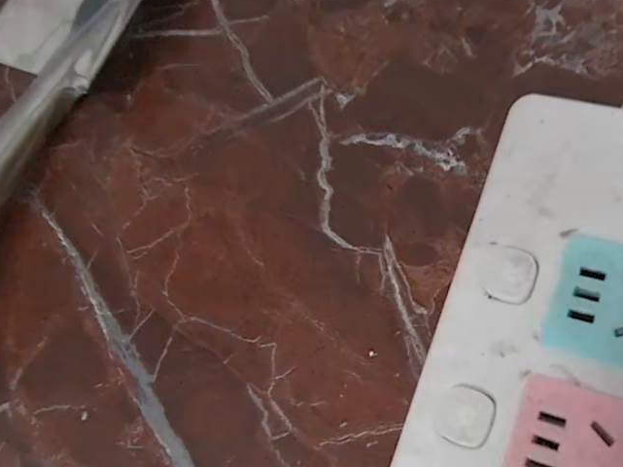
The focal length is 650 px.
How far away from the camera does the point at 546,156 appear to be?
20.2cm

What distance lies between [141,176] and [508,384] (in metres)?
0.198

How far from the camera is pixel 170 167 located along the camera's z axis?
316mm

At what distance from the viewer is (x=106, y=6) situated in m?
0.355

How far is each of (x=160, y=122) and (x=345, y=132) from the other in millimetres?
91

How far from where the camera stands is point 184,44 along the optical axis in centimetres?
34.3

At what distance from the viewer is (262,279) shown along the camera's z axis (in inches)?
10.65

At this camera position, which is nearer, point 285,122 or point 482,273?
point 482,273

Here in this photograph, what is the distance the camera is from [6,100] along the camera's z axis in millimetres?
381

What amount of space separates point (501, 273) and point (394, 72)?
0.117 meters

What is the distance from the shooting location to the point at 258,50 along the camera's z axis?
0.320 metres

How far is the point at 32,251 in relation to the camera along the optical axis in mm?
331

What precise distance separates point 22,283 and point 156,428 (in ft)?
0.325

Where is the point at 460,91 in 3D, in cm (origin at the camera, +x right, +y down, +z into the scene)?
(6.1, -5.3, 26.3)

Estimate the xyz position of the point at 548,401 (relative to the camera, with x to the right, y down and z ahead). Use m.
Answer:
(0.066, 0.044, 0.172)

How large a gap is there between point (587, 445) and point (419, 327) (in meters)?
0.080

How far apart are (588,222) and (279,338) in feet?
0.405

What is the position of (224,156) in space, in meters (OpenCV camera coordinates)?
(-0.033, -0.029, 0.305)

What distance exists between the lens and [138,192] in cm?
31.8
